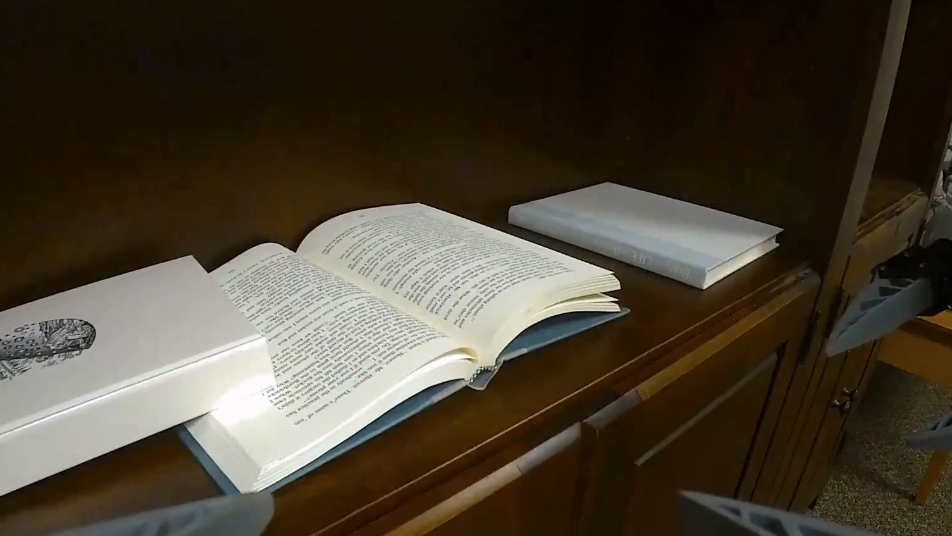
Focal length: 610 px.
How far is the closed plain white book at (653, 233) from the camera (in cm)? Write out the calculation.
Real span ≈ 24.9 cm
Edge pixels: (533, 200), (751, 261)
Span in the image = √((751 − 533)² + (261 − 200)²) = 226 px
Distance = focal length × real span ÷ span in the image = 610 × 24.9 ÷ 226 = 67.2 cm
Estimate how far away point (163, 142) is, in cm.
43.1
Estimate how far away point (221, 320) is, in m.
0.358
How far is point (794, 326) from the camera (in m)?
0.626
